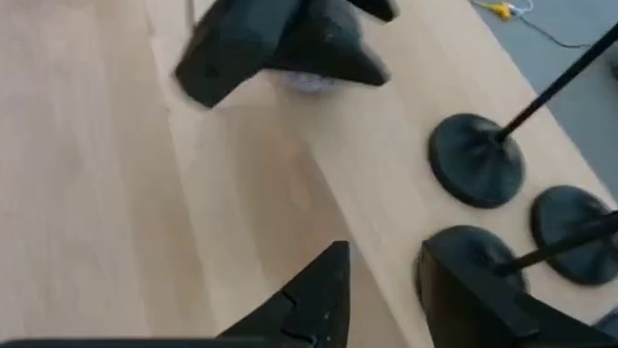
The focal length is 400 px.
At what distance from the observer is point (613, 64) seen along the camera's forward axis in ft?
6.509

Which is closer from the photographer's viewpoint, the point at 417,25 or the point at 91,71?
the point at 417,25

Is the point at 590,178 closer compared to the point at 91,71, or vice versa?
the point at 590,178

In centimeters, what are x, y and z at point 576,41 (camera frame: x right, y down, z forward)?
(141.4, -70.2, 201.6)

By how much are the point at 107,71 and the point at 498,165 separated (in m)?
0.370

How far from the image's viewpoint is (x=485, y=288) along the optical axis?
0.234ft

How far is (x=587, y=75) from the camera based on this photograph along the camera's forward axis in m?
1.902

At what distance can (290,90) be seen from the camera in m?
0.259

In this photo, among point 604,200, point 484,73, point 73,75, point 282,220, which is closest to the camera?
point 604,200

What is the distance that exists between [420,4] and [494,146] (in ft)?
0.491

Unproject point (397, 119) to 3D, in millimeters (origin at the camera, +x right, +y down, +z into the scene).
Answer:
(59, -36, 264)

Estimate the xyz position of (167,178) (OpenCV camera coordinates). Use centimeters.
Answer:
(-12.6, 0.4, 37.2)

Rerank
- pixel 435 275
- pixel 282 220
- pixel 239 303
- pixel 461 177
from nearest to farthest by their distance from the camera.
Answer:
1. pixel 435 275
2. pixel 461 177
3. pixel 239 303
4. pixel 282 220

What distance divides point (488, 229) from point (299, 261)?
17.5 centimetres

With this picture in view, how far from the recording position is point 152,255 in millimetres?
339

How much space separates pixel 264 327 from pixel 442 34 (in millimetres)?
305

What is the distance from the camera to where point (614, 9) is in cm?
224.4

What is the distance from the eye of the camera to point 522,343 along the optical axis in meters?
0.053

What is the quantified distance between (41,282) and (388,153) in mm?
276

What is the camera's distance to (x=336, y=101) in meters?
0.262

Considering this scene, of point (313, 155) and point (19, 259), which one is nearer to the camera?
point (313, 155)

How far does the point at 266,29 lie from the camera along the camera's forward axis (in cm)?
15.1

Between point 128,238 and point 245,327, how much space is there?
313 millimetres
